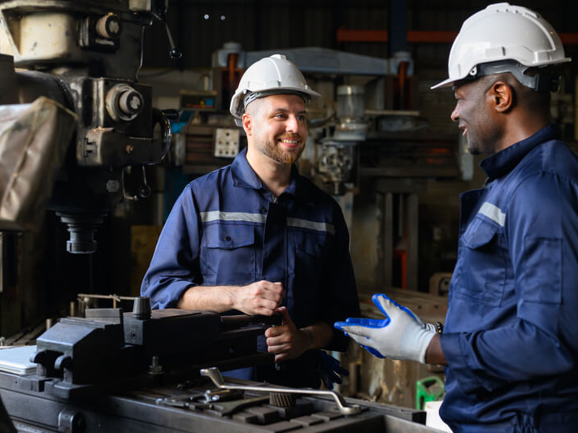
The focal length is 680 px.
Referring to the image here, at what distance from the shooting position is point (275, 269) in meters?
1.93

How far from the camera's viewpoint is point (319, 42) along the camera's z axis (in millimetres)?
9570

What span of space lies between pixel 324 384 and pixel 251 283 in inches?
16.1

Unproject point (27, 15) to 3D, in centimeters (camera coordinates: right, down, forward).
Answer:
(-60, -46, 157)

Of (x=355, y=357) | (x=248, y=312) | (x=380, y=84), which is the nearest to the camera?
(x=248, y=312)

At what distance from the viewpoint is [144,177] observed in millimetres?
1707

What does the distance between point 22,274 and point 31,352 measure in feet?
9.92

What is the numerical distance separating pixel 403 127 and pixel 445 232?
13.0ft

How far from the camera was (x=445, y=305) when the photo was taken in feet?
15.8

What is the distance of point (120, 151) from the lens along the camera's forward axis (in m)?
1.46

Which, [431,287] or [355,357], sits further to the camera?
[431,287]

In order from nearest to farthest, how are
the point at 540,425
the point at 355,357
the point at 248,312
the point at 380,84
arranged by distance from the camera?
the point at 540,425 → the point at 248,312 → the point at 355,357 → the point at 380,84

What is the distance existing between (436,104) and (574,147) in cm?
335

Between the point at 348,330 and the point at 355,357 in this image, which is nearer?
the point at 348,330

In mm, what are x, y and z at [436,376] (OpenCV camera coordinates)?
(789, 854, 3646)

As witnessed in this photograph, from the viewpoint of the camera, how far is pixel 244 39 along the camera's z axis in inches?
375

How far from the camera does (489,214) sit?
1.30 metres

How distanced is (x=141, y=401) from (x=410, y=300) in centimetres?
379

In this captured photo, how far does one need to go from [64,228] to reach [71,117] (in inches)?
154

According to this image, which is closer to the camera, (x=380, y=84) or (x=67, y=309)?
(x=67, y=309)

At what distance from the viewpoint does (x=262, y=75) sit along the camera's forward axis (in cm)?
200

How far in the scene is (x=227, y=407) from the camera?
121 cm

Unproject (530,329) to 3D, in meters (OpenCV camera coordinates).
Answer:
(0.41, 0.19, 1.15)
